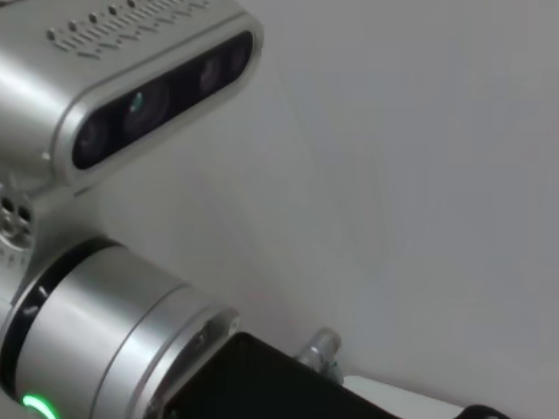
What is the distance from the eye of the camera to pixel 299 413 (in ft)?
0.881

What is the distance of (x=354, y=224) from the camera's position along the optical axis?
0.673 m

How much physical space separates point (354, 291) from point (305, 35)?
0.737 feet

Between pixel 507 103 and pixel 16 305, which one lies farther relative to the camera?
pixel 507 103

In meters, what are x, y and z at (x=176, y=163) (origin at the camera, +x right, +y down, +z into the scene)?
(-0.100, -0.044, 0.850)

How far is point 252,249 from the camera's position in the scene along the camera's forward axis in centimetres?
82.0

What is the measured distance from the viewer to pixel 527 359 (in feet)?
1.943

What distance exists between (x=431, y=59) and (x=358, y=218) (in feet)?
0.568

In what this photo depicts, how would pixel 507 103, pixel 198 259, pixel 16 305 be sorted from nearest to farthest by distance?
pixel 16 305 → pixel 507 103 → pixel 198 259

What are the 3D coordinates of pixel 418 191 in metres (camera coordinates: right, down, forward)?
(0.094, -0.012, 0.596)

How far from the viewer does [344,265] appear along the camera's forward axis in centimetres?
71.4

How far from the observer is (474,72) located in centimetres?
50.3

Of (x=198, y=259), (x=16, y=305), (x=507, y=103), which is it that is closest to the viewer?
(x=16, y=305)

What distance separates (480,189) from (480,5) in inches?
4.87

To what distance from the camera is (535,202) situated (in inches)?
20.40

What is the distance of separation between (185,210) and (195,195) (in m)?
0.044

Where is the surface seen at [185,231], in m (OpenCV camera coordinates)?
(-0.099, 0.024, 0.923)

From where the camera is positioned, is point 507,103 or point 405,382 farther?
point 405,382

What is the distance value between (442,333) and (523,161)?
0.629ft

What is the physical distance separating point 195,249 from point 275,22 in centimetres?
36.0

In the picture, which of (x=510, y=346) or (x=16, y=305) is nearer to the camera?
(x=16, y=305)

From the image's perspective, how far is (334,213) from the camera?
2.256 ft

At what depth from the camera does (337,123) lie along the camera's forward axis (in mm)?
630
